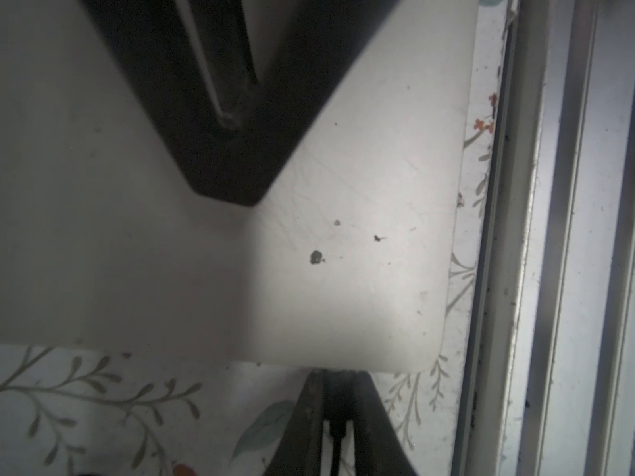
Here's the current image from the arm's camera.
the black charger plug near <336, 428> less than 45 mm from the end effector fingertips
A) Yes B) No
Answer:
A
